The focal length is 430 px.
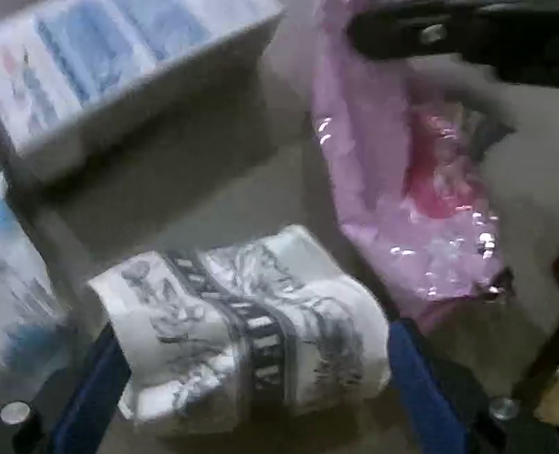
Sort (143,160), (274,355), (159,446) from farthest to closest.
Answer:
(143,160) > (159,446) > (274,355)

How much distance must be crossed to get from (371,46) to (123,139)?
3.95 inches

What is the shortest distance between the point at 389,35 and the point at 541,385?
18.5cm

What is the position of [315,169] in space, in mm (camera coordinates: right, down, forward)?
(16, -25, 182)

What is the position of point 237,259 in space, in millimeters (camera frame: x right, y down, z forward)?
(-13, 10, 135)

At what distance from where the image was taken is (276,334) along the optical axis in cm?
11.4

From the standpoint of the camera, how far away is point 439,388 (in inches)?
3.27

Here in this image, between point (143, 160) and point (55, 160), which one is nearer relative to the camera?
point (55, 160)

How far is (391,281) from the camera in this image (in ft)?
0.461

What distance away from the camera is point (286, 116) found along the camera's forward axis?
18.4cm

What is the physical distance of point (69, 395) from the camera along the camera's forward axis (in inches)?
3.00

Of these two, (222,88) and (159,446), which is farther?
(222,88)

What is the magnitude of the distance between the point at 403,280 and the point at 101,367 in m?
0.097

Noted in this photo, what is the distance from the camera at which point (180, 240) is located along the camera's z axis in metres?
0.157

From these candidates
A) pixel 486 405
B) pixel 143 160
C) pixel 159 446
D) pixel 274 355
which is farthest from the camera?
pixel 143 160

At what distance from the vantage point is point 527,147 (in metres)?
0.232

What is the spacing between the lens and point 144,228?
0.504ft

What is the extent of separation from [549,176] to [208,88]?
21.3 centimetres

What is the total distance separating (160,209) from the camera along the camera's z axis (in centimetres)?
15.7

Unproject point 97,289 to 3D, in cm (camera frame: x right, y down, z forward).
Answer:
(-5.0, 1.8, 10.9)

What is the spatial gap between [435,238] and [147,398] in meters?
0.108

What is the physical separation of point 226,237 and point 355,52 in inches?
3.31
